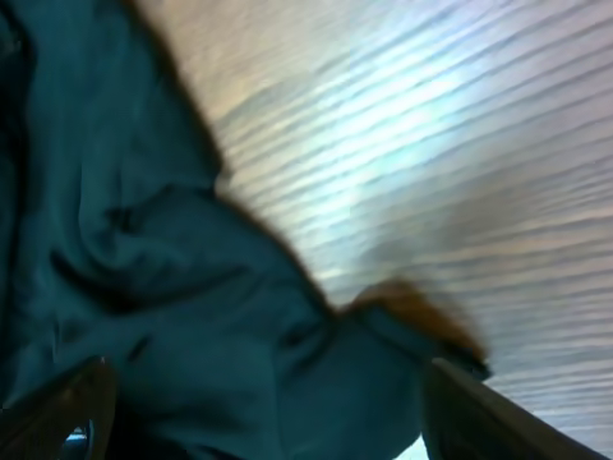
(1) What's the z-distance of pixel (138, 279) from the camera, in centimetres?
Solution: 28.1 cm
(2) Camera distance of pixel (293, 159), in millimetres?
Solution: 257 mm
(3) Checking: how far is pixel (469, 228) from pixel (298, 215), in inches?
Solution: 3.9 in
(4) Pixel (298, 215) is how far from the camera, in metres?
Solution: 0.263 m
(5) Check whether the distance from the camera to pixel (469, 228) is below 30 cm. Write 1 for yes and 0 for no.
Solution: 1
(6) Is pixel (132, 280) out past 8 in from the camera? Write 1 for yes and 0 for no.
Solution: 1
